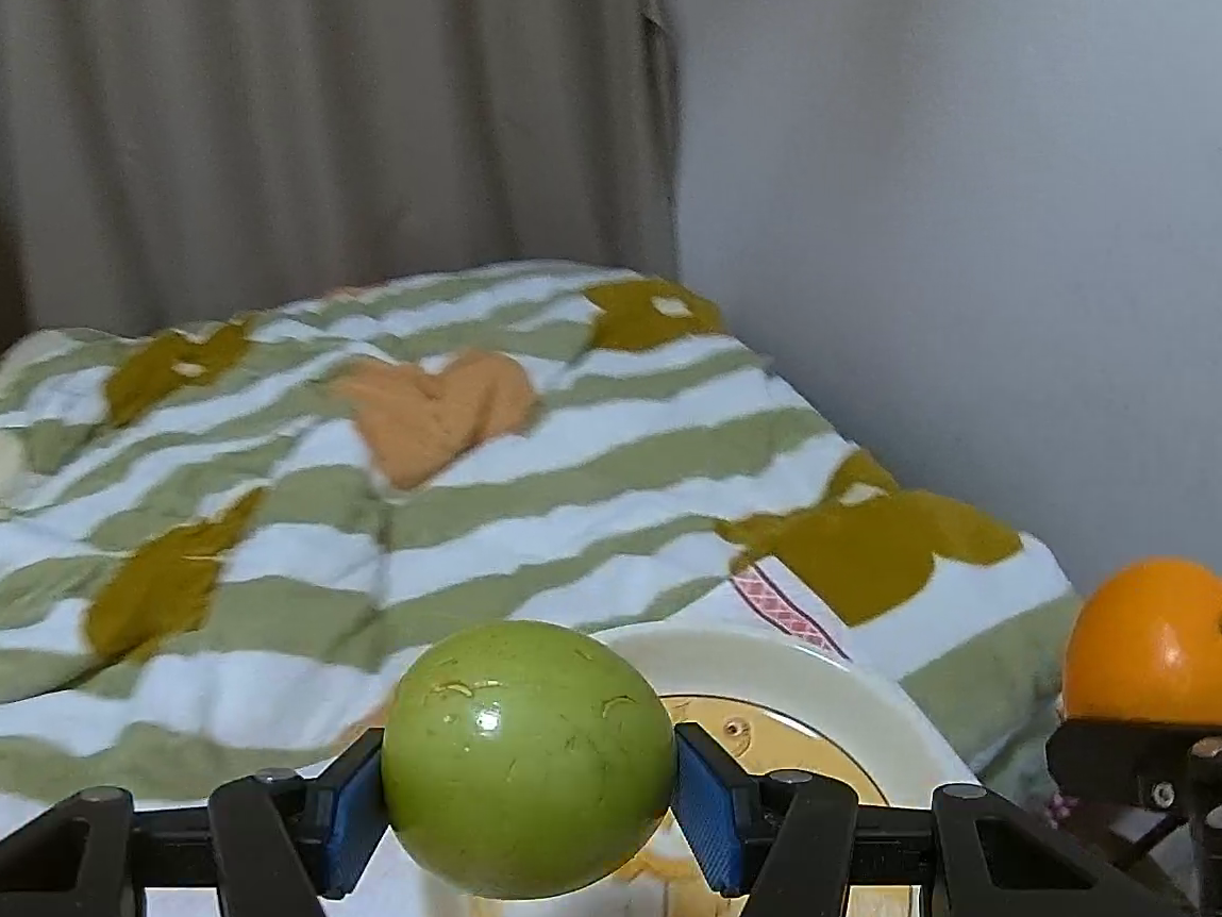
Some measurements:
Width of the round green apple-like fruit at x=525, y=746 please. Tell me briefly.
Roughly 4.9 centimeters.
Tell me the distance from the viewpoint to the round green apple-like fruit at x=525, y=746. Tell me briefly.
12.1 centimeters from the camera.
